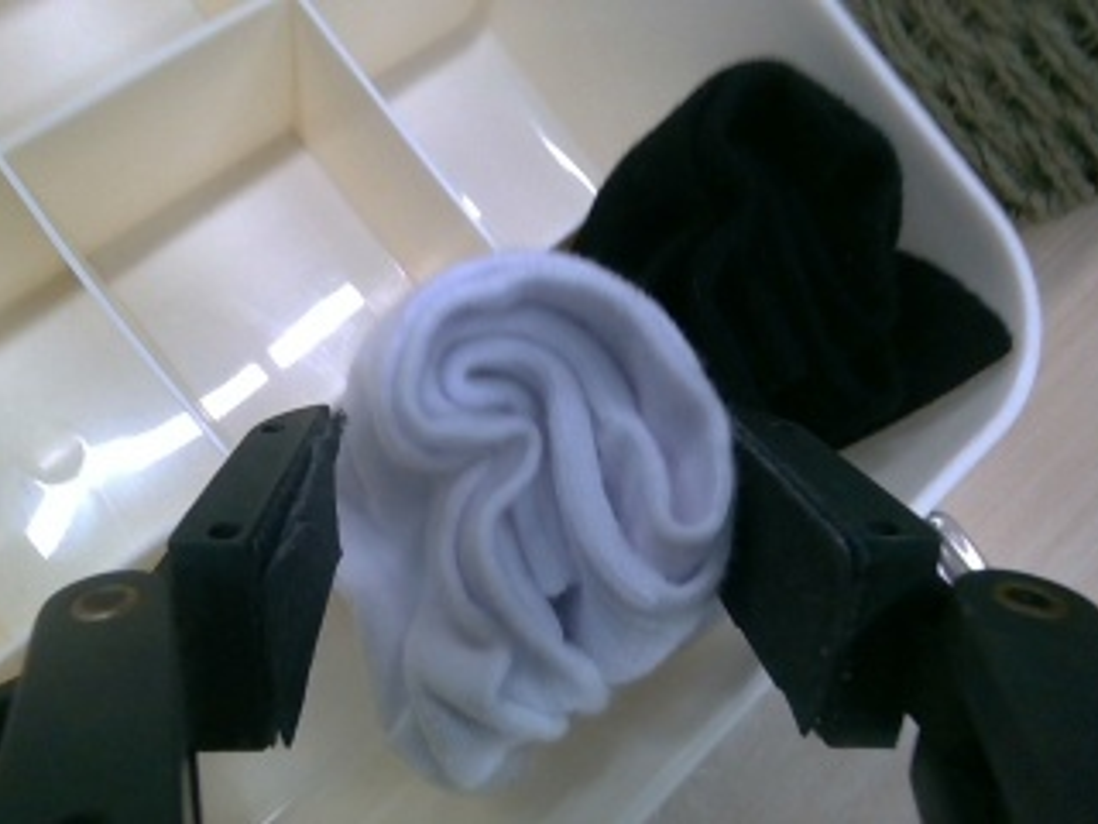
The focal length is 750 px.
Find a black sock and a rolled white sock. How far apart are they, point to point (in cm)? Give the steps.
Black sock: at (777, 259), depth ≈ 11.9 cm
Rolled white sock: at (530, 499), depth ≈ 9.6 cm
Gap in the image plane ≈ 5.5 cm
Depth gap = 11.9 - 9.6 = 2.3 cm
Total distance = √(gap in the image plane² + depth gap²) = √(5.5² + 2.3²) = 6.0 cm
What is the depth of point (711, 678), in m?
0.097
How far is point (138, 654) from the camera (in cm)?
5.7
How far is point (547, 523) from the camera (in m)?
0.099
